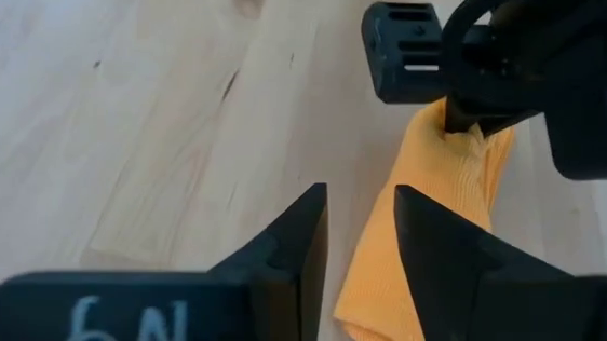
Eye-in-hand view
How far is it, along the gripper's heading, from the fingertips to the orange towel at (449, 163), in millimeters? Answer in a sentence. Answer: It's 112 millimetres.
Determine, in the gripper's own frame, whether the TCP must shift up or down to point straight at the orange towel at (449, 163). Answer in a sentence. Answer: It's down.
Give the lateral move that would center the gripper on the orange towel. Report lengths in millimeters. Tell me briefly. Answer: Looks like 72 millimetres to the right.
